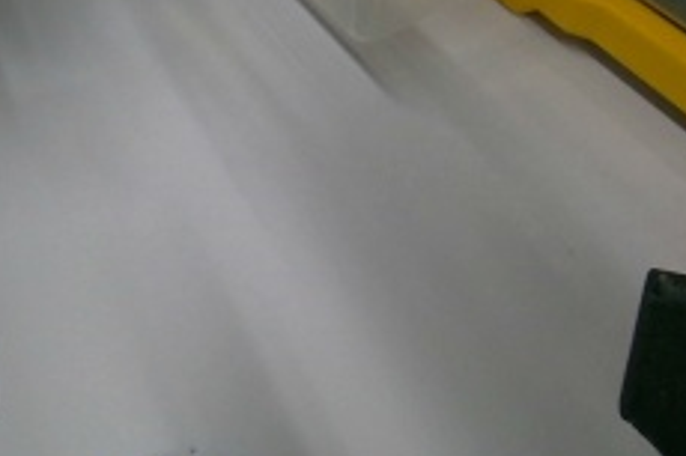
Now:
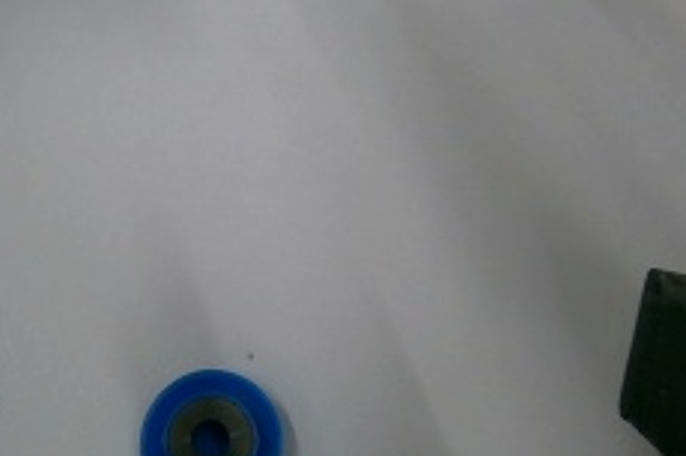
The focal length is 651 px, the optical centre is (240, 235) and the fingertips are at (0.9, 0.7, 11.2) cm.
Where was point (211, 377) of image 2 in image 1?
out of view
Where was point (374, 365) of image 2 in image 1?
[298, 447]
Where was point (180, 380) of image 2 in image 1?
out of view
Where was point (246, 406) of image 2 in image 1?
out of view
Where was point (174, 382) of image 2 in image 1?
out of view
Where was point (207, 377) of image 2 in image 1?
out of view
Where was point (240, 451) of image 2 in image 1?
out of view
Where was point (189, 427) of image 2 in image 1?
out of view
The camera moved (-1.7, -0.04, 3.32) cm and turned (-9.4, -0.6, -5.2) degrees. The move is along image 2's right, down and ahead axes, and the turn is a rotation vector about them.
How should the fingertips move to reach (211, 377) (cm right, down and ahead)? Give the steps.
In image 1: out of view, so can't triangulate
Estimated depth ≈ 13.8 cm
Right of the camera = (x - centre x) × depth / focal length = (211 - 240) × 13.8 / 651 = -0.6 cm
Down from the camera = (y - centre y) × depth / focal length = (377 - 235) × 13.8 / 651 = 3.0 cm
From the fingertips = (right, down, depth) - fingertips = (-0.6, 3.0, 13.8) - (0.9, 0.7, 11.2) = (-1.5, 2.3, 2.6) cm
If I closed now, would that point be between the fingertips? no
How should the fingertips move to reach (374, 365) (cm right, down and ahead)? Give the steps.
In image 1: (298, 447)
Lens distortion: small
Without the rotation = (298, 447) rotated by (9.4, 0.6, 5.2) degrees = (289, 339)
Parallax in x = 289 - 374 = -85 px
Pixels from centre = 289 - 240 = 49 px
Depth = (focal length × move right - pixels from centre × move ahead) / parallax = (651 × (-1.7) - 49 × 3.32) / (-85) = (-1106.7 - 162.68) / (-85) = -1269.38 / (-85) = 14.9 cm
Right of the camera = (x - centre x) × depth / focal length = (374 - 240) × 14.9 / 651 = 3.1 cm
Down from the camera = (y - centre y) × depth / focal length = (365 - 235) × 14.9 / 651 = 3.0 cm
From the fingertips = (right, down, depth) - fingertips = (3.1, 3.0, 14.9) - (0.9, 0.7, 11.2) = (2.2, 2.3, 3.7) cm
If I closed now, would that point be between the fingertips? no
